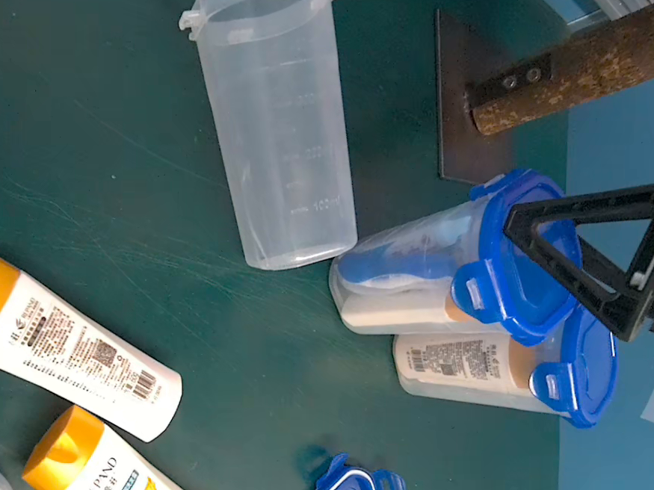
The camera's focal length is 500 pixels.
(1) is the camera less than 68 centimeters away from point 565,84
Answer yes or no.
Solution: yes
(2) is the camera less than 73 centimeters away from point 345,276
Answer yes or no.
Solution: yes
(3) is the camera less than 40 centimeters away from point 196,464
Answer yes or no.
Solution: yes
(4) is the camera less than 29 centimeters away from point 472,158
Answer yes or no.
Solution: no
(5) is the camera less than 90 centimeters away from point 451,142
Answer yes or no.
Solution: yes
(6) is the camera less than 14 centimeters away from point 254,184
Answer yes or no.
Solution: no
